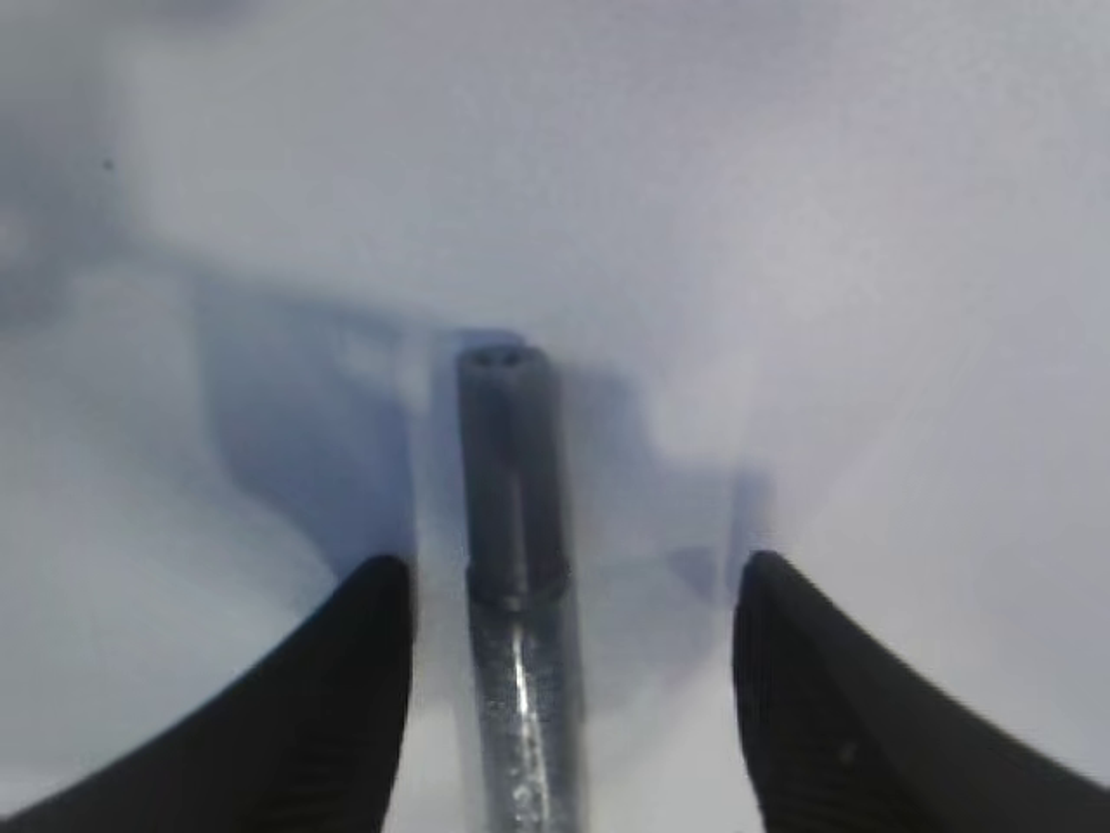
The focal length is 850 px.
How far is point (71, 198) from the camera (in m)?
0.094
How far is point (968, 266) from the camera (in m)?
0.110
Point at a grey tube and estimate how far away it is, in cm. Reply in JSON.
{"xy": [517, 577], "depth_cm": 10.4}
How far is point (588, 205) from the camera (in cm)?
10.2
